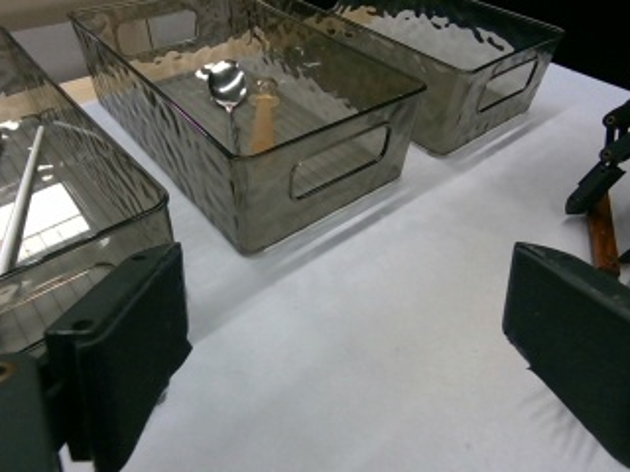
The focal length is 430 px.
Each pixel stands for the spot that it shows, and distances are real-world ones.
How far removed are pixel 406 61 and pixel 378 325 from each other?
21.6cm

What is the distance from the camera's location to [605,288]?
0.233ft

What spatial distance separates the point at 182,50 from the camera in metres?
0.43

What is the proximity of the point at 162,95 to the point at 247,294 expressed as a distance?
0.433ft

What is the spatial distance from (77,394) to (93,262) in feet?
0.43

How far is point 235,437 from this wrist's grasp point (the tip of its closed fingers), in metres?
0.12

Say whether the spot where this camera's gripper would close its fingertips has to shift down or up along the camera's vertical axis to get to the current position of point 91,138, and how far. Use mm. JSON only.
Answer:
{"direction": "up", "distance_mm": 65}

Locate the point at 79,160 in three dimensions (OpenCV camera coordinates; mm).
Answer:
(-172, -55, 310)

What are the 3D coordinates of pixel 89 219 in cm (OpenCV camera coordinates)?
(-15.1, -1.1, 28.4)

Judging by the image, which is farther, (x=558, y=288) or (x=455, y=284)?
(x=455, y=284)

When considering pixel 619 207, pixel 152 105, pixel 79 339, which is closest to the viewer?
pixel 79 339

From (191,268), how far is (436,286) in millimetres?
151

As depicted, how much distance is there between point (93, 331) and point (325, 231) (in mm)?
234

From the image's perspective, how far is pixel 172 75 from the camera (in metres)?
0.43

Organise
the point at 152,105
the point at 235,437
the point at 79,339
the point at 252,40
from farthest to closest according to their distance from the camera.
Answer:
the point at 252,40
the point at 152,105
the point at 235,437
the point at 79,339

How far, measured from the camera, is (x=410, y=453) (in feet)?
0.64

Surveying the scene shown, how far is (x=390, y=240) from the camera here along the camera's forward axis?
0.29 m

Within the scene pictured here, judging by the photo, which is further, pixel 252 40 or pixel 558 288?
pixel 252 40

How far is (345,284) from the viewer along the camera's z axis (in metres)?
0.26

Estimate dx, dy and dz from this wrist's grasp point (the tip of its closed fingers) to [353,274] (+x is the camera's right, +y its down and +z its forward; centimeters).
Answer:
(1.5, 1.6, 15.3)

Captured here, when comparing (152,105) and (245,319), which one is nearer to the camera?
(245,319)

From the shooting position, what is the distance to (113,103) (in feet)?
1.18

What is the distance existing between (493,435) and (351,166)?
0.21 metres

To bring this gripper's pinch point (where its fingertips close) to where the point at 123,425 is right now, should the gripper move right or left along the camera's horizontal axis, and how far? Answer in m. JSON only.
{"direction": "left", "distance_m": 0.040}

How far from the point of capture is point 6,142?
0.34 m

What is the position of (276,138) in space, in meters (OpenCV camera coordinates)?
(-0.033, -0.083, 0.364)

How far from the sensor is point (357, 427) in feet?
0.66
